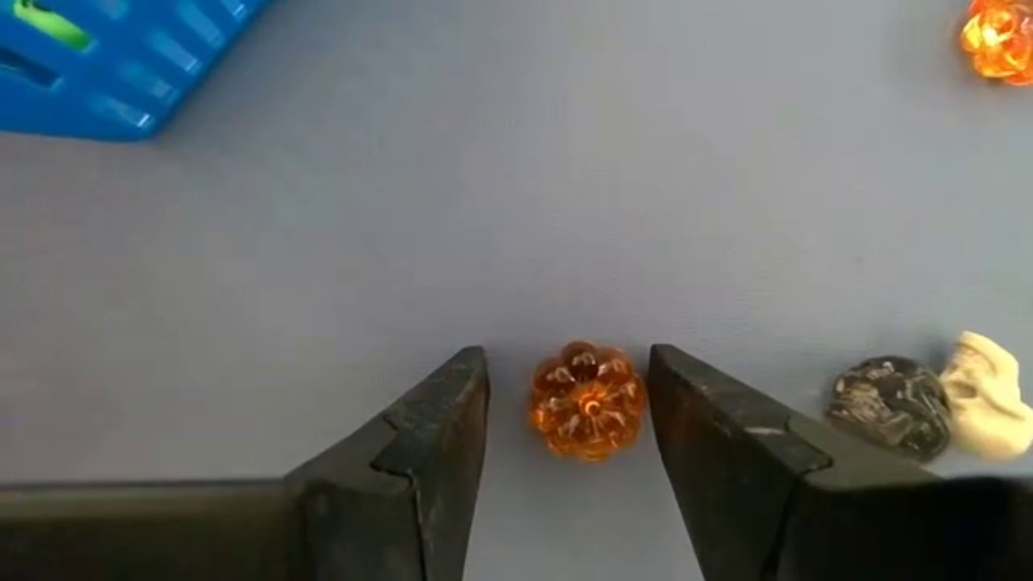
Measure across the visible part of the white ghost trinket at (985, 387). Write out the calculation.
Actual size ≈ 2.5 cm
Edge pixels: (973, 333), (1001, 459)
Size in the image = sqrt((1001 - 973)^2 + (459 - 333)^2) = 129 px
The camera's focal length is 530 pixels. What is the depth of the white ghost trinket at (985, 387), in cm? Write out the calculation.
Depth = focal length * actual size / size in the image = 530 * 2.5 / 129 = 10.3 cm
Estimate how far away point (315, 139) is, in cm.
10.8
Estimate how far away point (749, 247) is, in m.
0.111
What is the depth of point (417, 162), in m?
0.109
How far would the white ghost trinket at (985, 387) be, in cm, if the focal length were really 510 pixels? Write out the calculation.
Depth = focal length * actual size / size in the image = 510 * 2.5 / 129 = 9.9 cm
